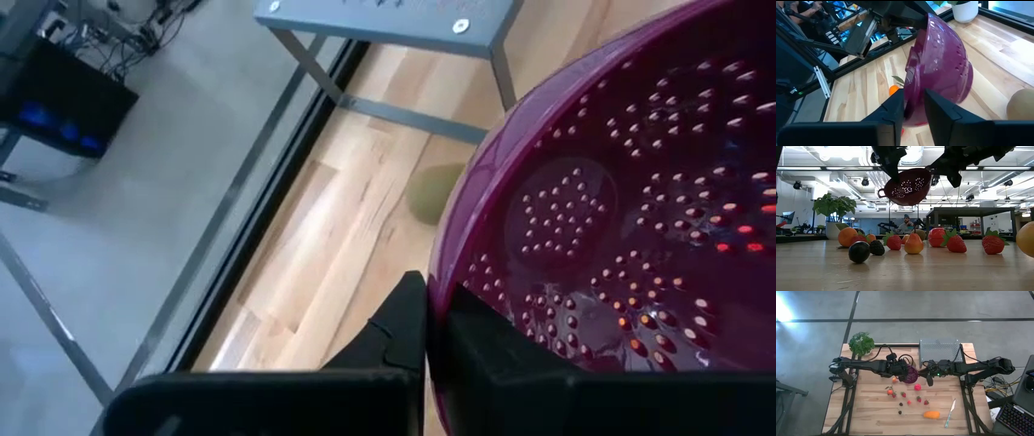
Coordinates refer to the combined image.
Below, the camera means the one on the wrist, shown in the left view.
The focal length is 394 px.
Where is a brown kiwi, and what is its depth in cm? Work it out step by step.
Position in the image: (433, 193)
Edge pixels: (415, 218), (441, 164)
Span in the image = sqrt((441 - 415)**2 + (218 - 164)**2) = 60 px
Physical span ~ 4.8 cm
Distance = focal length * physical span / span in the image = 394 * 4.8 / 60 = 31.5 cm
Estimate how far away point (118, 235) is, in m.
1.983
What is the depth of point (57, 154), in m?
2.470
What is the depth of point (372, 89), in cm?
43.1
